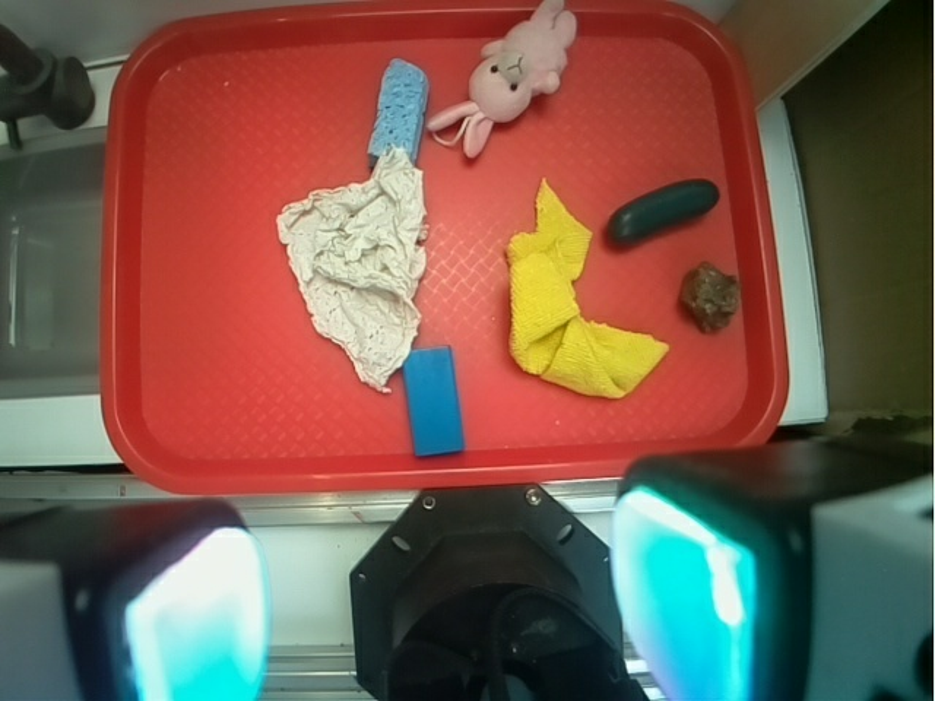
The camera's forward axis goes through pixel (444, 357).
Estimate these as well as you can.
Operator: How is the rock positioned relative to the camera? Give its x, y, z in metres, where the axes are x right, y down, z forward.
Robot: 0.152, -0.035, 0.270
